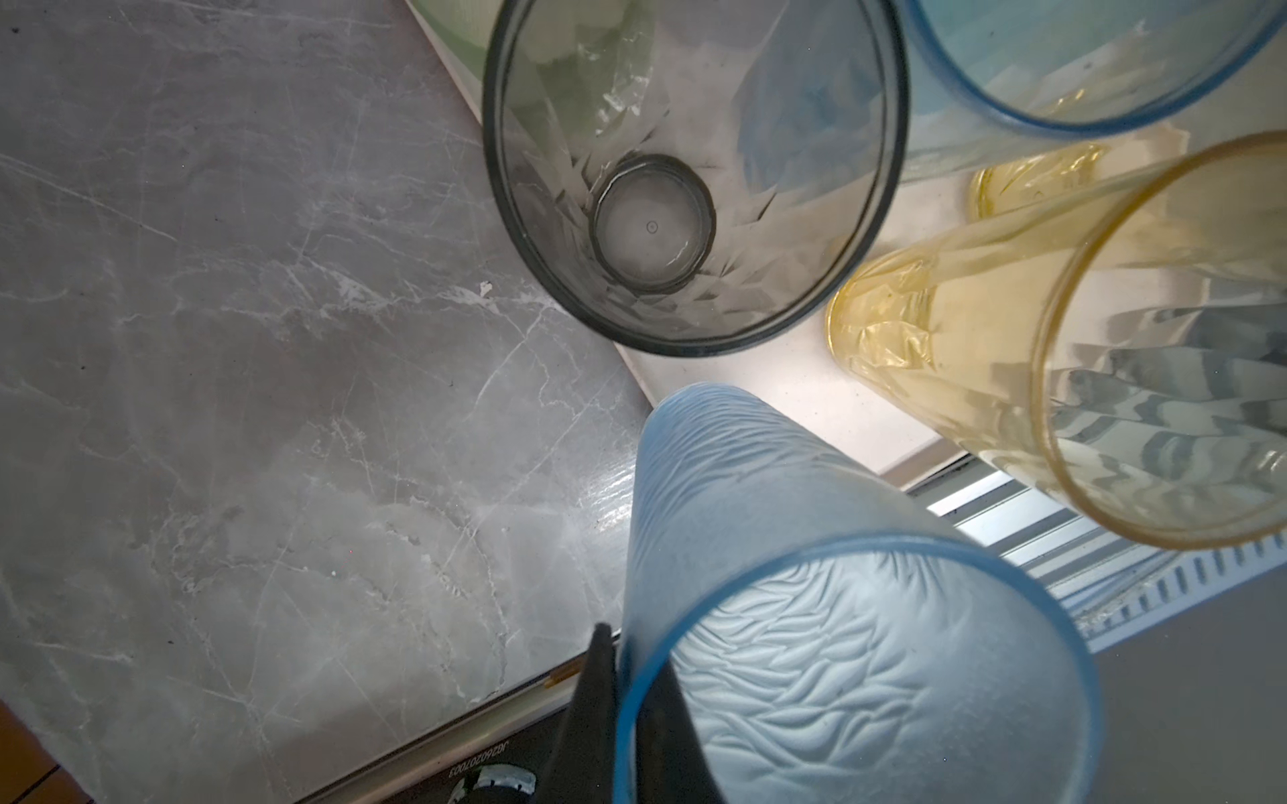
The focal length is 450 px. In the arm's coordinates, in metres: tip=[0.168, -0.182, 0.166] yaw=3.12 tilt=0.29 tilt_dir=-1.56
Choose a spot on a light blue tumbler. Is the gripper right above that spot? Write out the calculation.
Light blue tumbler: pixel (887, 671)
Spot straight below the gripper: (625, 440)
Error right in the image ≈ 0.060 m
Error up in the image ≈ -0.010 m
Image right, in the arm's axes = (cos(yaw), sin(yaw)) = (cos(3.12), sin(3.12)) = (-1.000, 0.022)
Image up, in the arm's axes = (-sin(yaw), cos(yaw)) = (-0.022, -1.000)
Move = error right × image right + error up × image up = 0.060 × (-1.000, 0.022) + (-0.010) × (-0.022, -1.000) = (-0.060, 0.011) m
Goal = tip + move = (0.168, -0.182) + (-0.060, 0.011) = (0.108, -0.171) m
Distance to move = √((-0.060)² + 0.011²) = 0.061 m
Lined up (within 0.02 m)? 0.061 ≥ 0.02, so no
